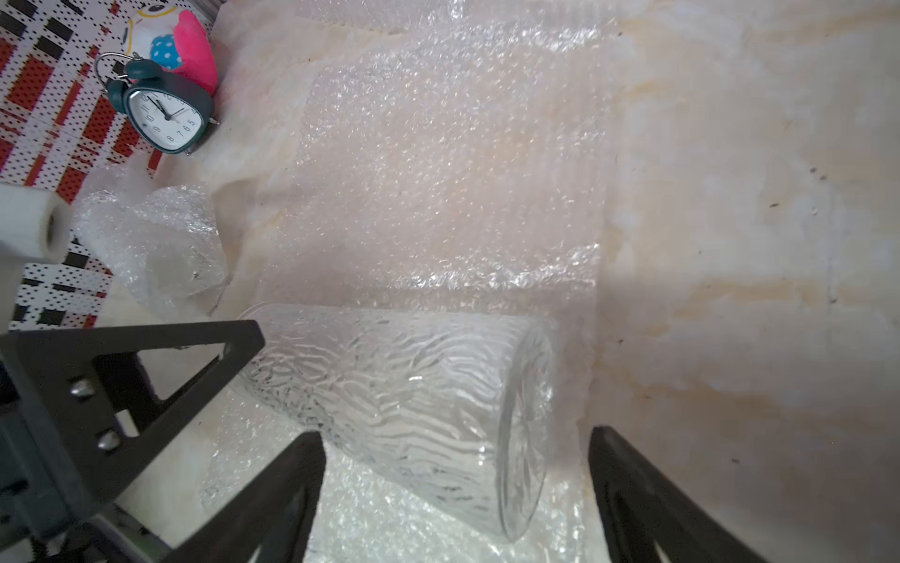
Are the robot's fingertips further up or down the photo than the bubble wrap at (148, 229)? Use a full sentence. The robot's fingertips are further down in the photo.
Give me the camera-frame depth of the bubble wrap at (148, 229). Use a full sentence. The bubble wrap at (148, 229) lies at roughly 33.7 cm from the camera.
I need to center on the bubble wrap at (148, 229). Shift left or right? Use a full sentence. Horizontally, the bubble wrap at (148, 229) is offset from the gripper to the left.
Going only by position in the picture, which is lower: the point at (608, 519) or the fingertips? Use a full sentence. In the picture, the point at (608, 519) appears lower than the fingertips.
